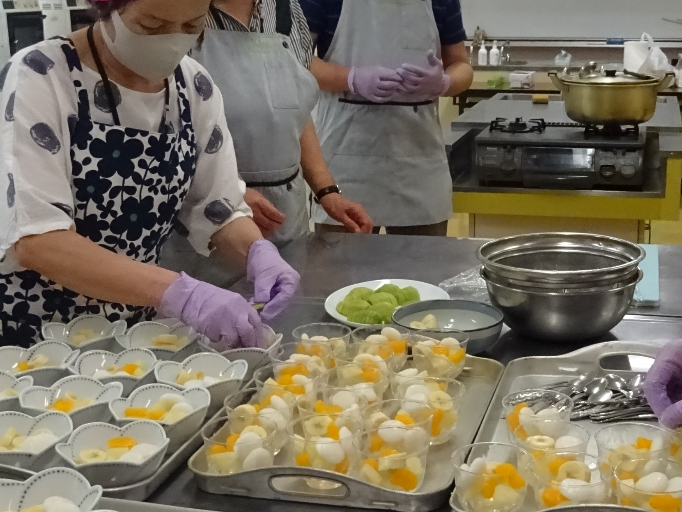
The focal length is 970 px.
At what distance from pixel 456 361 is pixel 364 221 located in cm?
111

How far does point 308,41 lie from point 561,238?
1.25 metres

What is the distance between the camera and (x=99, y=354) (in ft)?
4.81

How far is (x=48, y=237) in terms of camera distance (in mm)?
1533

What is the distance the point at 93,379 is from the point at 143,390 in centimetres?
10

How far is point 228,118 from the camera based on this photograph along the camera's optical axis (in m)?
2.32

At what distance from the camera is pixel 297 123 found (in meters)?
2.41

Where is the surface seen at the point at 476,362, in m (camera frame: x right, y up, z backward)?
(0.21, -0.16, -1.47)

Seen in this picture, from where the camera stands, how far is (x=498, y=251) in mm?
1796

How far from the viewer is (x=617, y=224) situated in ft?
12.0

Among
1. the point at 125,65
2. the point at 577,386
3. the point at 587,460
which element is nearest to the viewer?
the point at 587,460

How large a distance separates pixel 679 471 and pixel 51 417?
0.76 m

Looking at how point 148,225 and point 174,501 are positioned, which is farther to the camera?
point 148,225

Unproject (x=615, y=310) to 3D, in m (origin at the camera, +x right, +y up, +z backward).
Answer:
(0.45, -0.09, -1.56)

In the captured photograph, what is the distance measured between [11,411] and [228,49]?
1.24m

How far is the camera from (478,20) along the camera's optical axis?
7947mm

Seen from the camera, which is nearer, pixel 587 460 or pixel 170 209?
pixel 587 460

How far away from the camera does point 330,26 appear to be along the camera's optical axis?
121 inches

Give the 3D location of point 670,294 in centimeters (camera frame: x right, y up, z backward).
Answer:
(64, -7, -183)

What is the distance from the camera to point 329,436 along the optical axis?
1.17 meters

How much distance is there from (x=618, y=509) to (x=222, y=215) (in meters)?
1.11

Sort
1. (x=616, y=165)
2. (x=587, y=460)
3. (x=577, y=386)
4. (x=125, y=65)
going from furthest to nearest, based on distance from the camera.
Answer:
(x=616, y=165)
(x=125, y=65)
(x=577, y=386)
(x=587, y=460)

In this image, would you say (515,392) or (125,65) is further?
(125,65)
